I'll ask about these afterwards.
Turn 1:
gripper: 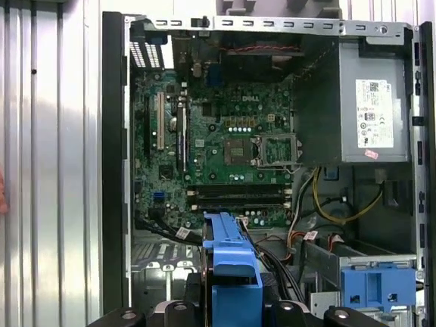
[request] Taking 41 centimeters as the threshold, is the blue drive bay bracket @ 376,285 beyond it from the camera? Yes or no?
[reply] No.
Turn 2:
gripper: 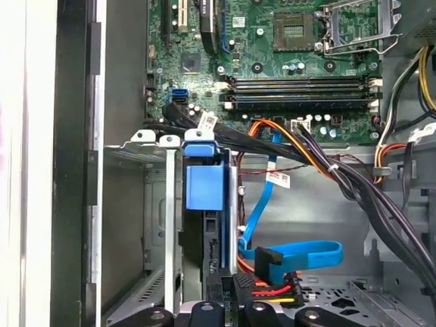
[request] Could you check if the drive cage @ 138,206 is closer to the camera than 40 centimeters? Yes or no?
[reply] Yes.
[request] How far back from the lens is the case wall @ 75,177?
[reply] 16.6 centimeters.
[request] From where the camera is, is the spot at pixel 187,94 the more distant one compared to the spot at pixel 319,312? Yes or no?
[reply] Yes.
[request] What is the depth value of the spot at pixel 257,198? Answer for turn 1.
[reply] 46.4 centimeters.
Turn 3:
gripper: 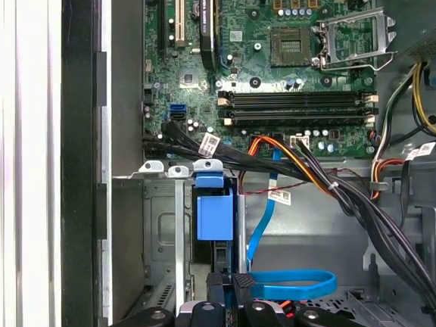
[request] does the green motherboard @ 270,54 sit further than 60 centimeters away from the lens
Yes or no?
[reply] No.
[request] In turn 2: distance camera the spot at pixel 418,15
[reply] 26.6 centimeters.
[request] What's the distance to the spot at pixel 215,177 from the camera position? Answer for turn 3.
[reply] 17.5 centimeters.
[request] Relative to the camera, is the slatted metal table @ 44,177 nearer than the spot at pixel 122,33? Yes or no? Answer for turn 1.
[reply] No.
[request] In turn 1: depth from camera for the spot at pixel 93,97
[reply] 47.1 centimeters.
